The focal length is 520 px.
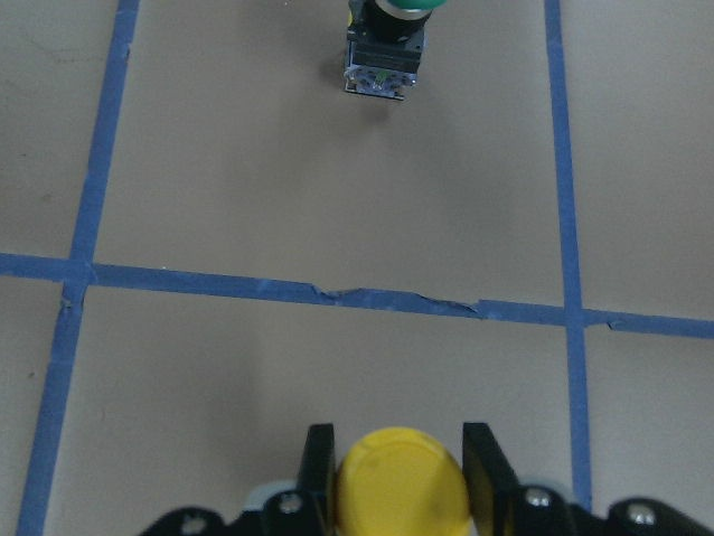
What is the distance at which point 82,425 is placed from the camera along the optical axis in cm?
21.9

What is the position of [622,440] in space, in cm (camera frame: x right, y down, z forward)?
(13.1, 8.5, 25.6)

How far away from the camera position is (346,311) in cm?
24.8

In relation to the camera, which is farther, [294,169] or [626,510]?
[294,169]

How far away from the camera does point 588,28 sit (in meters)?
0.310

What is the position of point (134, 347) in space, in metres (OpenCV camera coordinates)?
(-0.098, 0.035, 0.229)

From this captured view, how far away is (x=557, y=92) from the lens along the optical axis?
296 mm

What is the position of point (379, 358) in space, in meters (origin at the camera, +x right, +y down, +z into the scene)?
(0.011, 0.043, 0.245)

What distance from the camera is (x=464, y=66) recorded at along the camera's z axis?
289 millimetres

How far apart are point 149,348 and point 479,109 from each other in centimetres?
20.8

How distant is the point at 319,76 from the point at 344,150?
0.043m

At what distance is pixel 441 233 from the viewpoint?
265 millimetres

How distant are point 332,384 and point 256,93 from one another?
150 millimetres

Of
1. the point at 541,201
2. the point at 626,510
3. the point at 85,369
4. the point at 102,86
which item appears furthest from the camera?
the point at 541,201

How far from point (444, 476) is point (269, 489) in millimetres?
103

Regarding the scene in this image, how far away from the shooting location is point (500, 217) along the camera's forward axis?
27.2 cm

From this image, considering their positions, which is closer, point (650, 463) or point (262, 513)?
point (262, 513)

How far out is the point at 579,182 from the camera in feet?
0.935

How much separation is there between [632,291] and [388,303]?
5.24 inches

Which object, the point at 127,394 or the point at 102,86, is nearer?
the point at 127,394

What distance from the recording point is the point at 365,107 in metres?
0.274

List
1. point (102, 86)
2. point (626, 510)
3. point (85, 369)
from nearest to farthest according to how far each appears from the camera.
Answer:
point (626, 510) < point (85, 369) < point (102, 86)
